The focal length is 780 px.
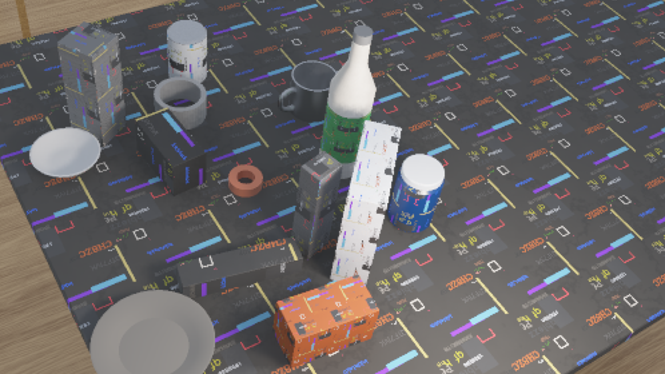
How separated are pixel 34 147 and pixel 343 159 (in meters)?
0.530

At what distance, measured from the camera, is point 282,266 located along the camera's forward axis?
4.021ft

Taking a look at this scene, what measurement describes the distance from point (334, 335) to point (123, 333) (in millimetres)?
307

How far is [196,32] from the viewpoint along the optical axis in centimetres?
145.3

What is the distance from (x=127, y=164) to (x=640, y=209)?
0.933 metres

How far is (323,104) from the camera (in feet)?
4.799

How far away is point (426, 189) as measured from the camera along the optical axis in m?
1.253

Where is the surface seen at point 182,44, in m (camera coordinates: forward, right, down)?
(1.433, -0.277, -0.262)

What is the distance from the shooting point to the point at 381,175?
44.83 inches

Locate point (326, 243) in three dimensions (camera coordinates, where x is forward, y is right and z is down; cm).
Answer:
(129.7, -1.0, 9.4)

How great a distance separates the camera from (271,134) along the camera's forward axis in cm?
145.6

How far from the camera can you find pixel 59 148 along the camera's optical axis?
4.469ft

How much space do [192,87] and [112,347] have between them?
539mm

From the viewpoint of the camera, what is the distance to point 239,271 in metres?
1.198

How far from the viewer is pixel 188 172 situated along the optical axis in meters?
1.310

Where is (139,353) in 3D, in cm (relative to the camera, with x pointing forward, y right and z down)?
(112.5, -27.6, 23.7)

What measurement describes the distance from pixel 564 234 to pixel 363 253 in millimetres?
408
